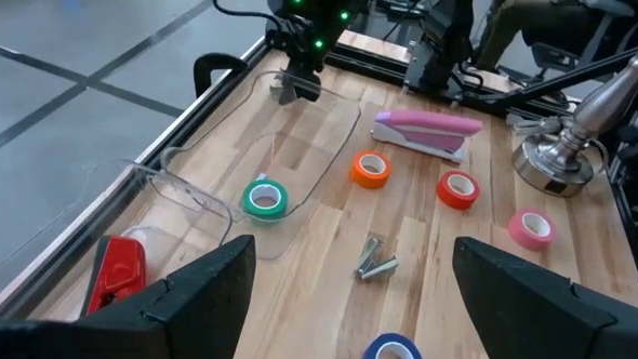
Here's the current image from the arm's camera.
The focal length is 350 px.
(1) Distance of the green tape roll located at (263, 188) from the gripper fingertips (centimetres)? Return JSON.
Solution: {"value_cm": 39.3}
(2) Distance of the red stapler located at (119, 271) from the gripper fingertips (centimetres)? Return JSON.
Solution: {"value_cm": 34.1}
